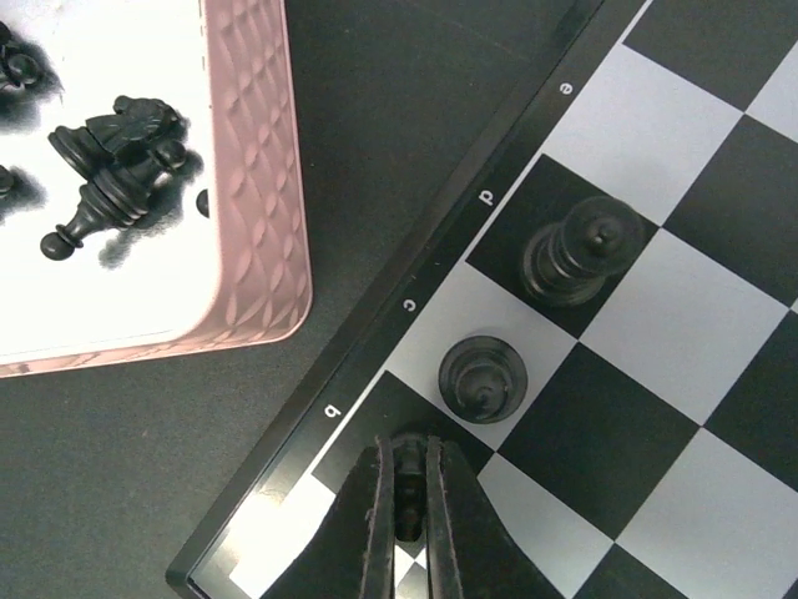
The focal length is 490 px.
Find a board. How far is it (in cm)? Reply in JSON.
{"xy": [641, 471], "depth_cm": 10.6}
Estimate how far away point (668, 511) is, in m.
0.10
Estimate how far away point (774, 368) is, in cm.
10.3
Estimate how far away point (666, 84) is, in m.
0.11
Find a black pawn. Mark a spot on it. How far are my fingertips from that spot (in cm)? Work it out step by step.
Where the fingertips would meet: at (408, 471), depth ≈ 9.6 cm
Black pawn: at (115, 199), depth ≈ 13.0 cm
Forward = object depth − fingertip depth = 13.0 − 9.6 = 3.4 cm
Right of the fingertips ≈ -7.8 cm
Down from the fingertips ≈ -6.1 cm
Total distance = √(forward² + right² + down²) = √(3.4² + (-7.8)² + (-6.1)²) = 10.5 cm
